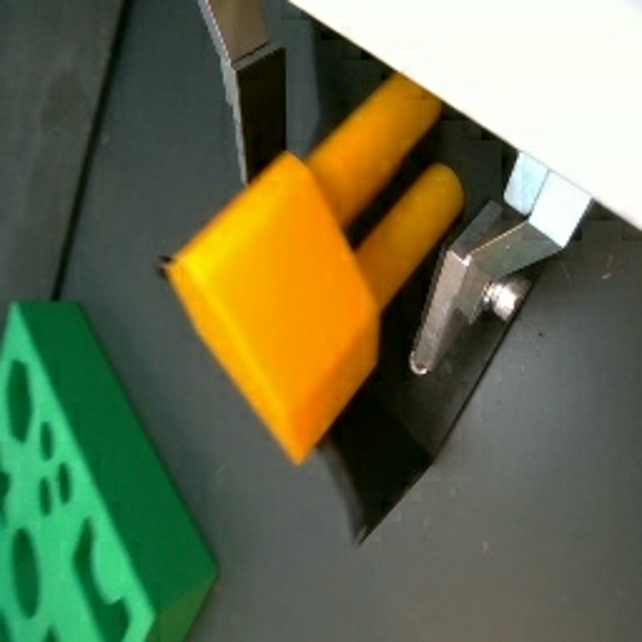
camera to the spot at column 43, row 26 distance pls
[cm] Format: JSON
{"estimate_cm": 29.6}
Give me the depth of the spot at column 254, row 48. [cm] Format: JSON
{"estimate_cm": 14.4}
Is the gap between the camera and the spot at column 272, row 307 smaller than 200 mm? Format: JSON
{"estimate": true}
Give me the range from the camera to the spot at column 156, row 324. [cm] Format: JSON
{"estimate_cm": 29.2}
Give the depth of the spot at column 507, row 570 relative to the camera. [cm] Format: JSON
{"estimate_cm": 16.4}
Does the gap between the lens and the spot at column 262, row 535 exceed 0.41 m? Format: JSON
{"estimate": false}
